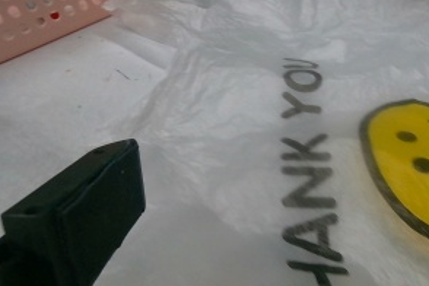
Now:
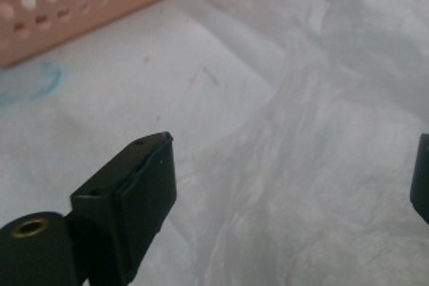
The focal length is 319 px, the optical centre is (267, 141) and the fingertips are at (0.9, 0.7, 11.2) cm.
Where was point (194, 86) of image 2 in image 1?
[109, 83]
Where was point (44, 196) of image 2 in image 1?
out of view
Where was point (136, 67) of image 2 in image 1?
[59, 76]
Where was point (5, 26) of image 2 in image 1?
out of view
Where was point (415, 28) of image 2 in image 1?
[274, 22]
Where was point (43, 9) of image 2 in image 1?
out of view
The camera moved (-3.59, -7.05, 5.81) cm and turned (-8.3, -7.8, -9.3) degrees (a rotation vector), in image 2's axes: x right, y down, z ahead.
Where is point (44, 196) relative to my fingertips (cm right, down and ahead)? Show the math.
In image 1: out of view, so can't triangulate
Depth ≈ 16.9 cm
Right of the camera ≈ -12.0 cm
Down from the camera ≈ 3.0 cm
From the fingertips = (right, down, depth) - fingertips = (-12.0, 3.0, 16.9) - (0.9, 0.7, 11.2) = (-12.9, 2.3, 5.7) cm
Between the fingers? no
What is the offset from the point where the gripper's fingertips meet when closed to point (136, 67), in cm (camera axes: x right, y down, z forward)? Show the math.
In image 1: (59, 76)
Lens distortion: small
Corrected for the turn = (59, 76) rotated by (8.3, 7.8, 9.3) degrees = (124, 4)
Shift in y = 4 - 67 = -63 px
Pixels from centre = 4 - 141 = -137 px
Depth = (focal length × move down - pixels from centre × move ahead) / shift = (319 × (-7.05) - (-137) × 5.81) / (-63) = (-2248.95 - (-795.97)) / (-63) = -1452.98 / (-63) = 23.1 cm
Right of the camera ≈ -9.6 cm
Down from the camera ≈ -5.3 cm
From the fingertips = (right, down, depth) - fingertips = (-9.6, -5.3, 23.1) - (0.9, 0.7, 11.2) = (-10.5, -6.0, 11.9) cm
Between the fingers? no
